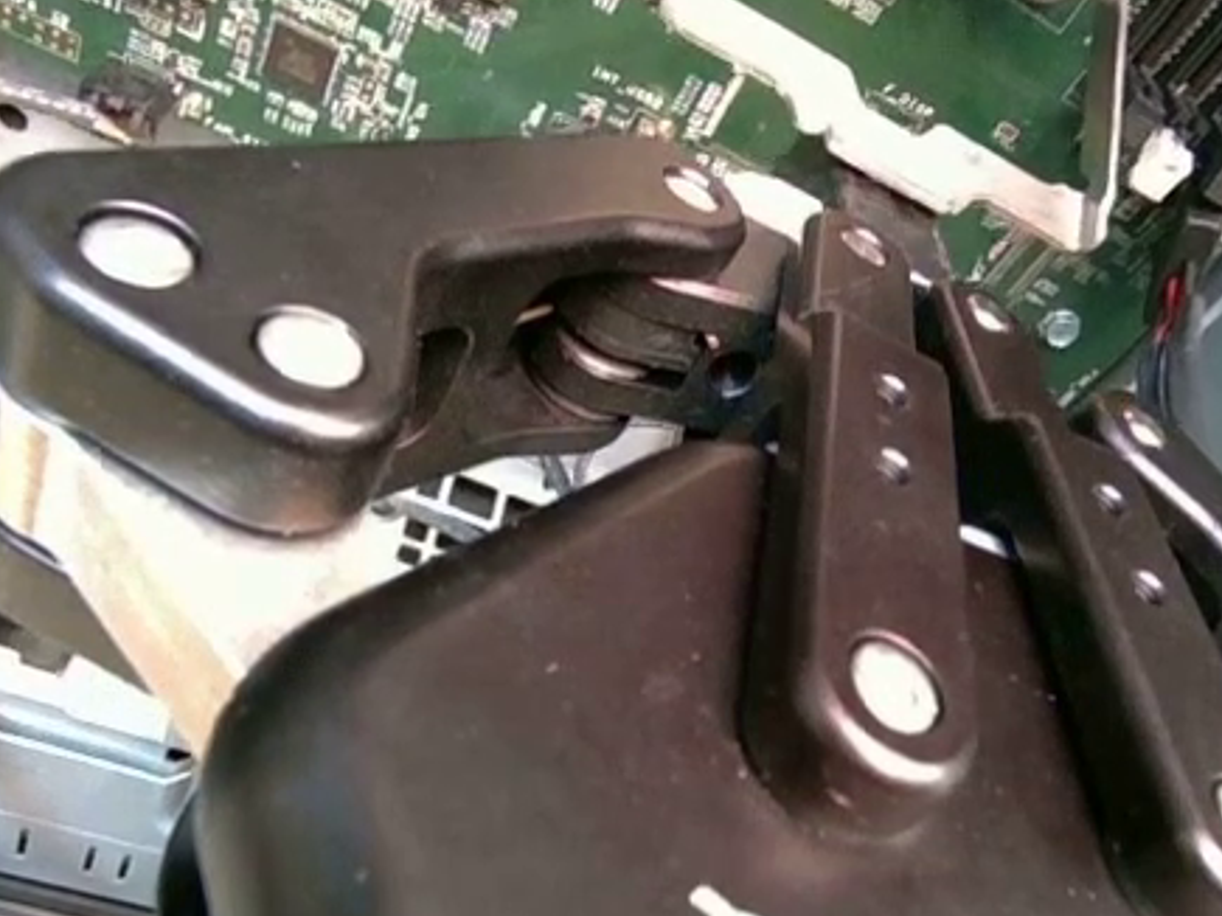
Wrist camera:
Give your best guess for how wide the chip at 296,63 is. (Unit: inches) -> 0.4 inches
